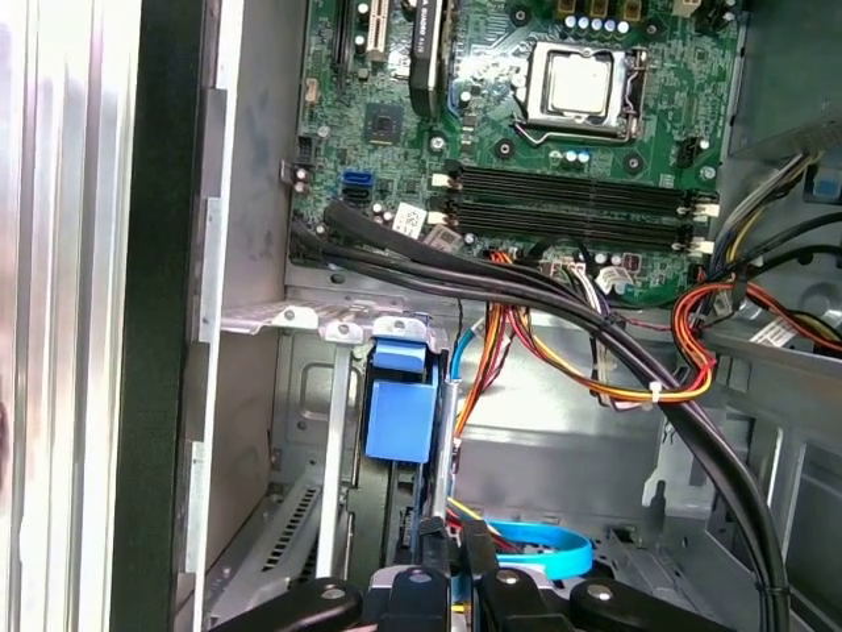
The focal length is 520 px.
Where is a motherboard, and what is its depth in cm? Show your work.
Position in the image: (550, 132)
Edges: (300, 108), (720, 156)
Size in the image = sqrt((720 - 300)^2 + (156 - 108)^2) = 423 px
Real size ≈ 24.5 cm
Distance from the camera = focal length * real size / size in the image = 520 * 24.5 / 423 = 30.1 cm
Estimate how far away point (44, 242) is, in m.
0.330
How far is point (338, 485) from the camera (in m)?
0.179
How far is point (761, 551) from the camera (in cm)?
20.2
